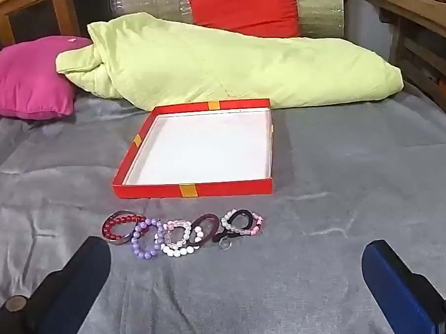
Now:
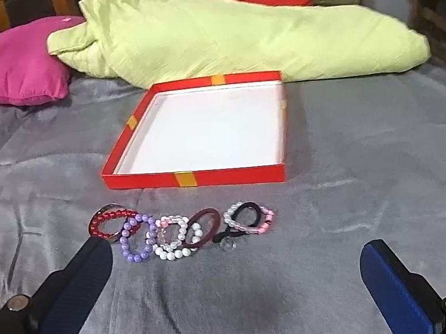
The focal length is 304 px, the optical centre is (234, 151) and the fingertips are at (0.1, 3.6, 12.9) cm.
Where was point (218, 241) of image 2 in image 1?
[217, 240]
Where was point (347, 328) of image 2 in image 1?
[325, 312]
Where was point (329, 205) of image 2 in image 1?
[308, 213]
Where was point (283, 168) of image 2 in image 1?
[271, 182]
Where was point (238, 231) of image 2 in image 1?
[234, 233]
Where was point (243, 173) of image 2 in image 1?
[237, 186]
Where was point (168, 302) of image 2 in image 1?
[175, 291]
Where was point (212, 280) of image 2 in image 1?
[211, 273]
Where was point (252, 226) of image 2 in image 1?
[245, 229]
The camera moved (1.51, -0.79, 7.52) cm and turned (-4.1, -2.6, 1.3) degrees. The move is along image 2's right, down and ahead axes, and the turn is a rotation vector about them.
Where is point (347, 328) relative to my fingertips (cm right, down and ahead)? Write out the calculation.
In image 1: (325, 312)
Lens distortion: too large to triangulate
Depth ≈ 23.9 cm
Right of the camera ≈ 10.7 cm
Down from the camera ≈ 16.8 cm
Offset = (right, down, depth) - fingertips = (10.7, 16.8, 23.9) - (0.1, 3.6, 12.9) = (10.6, 13.2, 11.0) cm
Between the fingers? no
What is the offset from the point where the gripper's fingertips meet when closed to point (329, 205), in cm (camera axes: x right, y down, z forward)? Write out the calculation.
In image 1: (308, 213)
Lens distortion: too large to triangulate
Depth ≈ 35.9 cm
Right of the camera ≈ 11.7 cm
Down from the camera ≈ 6.7 cm
Offset = (right, down, depth) - fingertips = (11.7, 6.7, 35.9) - (0.1, 3.6, 12.9) = (11.6, 3.1, 23.0) cm
Between the fingers? no
